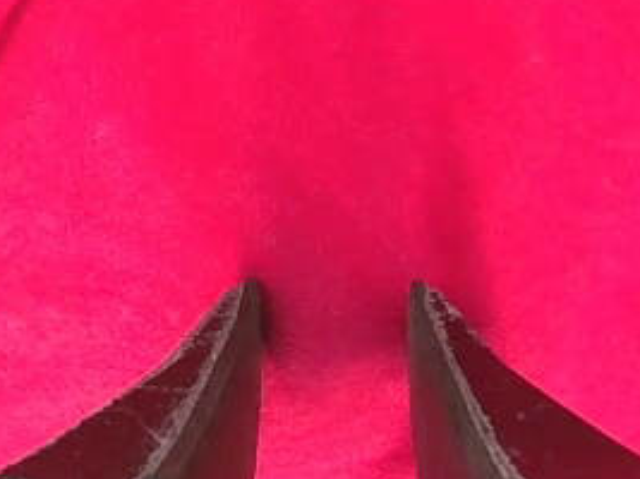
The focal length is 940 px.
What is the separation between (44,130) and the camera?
145mm

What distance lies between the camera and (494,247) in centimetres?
14.5

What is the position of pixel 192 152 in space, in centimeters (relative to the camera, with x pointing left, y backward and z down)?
(1.9, -14.5, -1.4)

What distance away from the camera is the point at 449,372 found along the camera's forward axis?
4.18 inches

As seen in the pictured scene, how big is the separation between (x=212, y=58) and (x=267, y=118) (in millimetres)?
12

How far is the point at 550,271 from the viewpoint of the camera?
0.146 m

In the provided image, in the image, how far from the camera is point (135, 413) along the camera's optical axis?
9.6 centimetres

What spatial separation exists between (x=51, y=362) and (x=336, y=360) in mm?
45

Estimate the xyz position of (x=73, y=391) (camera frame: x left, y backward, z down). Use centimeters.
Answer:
(3.9, -15.1, 2.4)

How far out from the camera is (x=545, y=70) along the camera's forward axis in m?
0.139

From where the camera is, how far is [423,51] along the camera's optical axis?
0.139 metres

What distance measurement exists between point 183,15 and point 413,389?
67 mm

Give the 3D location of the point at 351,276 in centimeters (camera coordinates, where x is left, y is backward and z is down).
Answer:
(-0.5, -14.9, 0.6)

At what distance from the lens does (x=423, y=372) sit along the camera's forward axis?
0.122 meters

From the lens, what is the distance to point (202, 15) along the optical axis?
14.1cm

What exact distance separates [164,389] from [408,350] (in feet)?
0.160

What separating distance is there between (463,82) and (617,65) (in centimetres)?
2.4

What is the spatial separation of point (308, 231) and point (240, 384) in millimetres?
45
